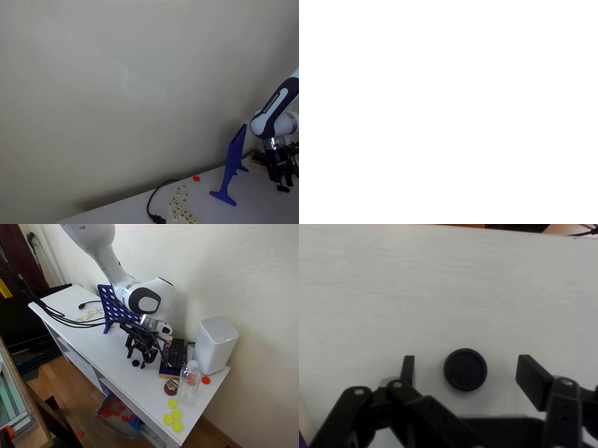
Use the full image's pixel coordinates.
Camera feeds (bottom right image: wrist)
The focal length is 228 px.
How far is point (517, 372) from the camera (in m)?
0.16
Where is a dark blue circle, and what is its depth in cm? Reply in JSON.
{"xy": [465, 369], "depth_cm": 16.6}
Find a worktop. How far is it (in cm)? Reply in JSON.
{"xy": [349, 302], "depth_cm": 17.2}
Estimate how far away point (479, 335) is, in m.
0.18
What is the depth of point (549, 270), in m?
0.19
